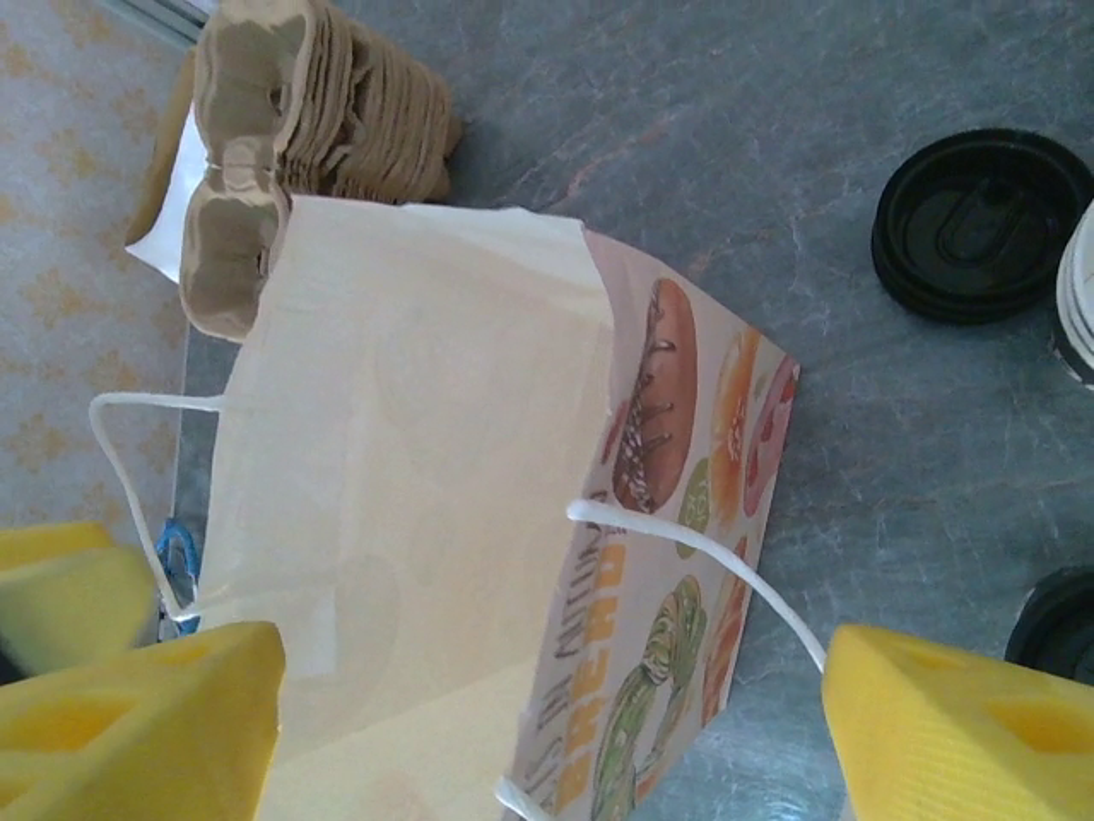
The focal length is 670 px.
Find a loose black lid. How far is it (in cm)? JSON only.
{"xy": [983, 223], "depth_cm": 32.3}
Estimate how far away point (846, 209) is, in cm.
38.4
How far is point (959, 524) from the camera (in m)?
0.344
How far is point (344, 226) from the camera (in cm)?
20.8
